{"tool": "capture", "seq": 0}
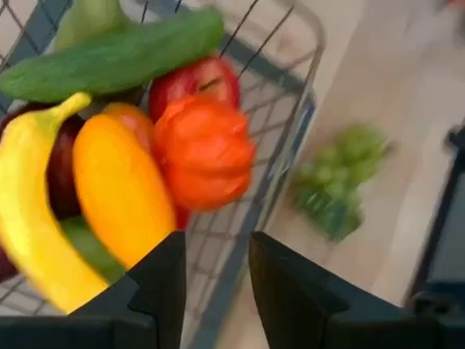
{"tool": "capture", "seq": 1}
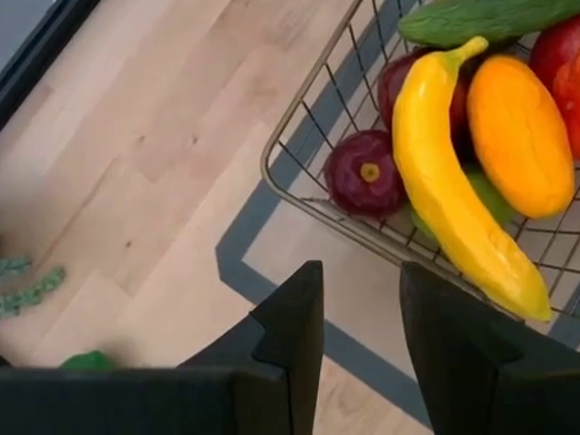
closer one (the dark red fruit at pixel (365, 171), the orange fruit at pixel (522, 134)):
orange fruit
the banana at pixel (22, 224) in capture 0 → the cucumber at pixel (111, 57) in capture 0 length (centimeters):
12.4
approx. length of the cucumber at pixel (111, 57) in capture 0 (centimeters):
15.9
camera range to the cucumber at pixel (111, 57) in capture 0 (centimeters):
22.8
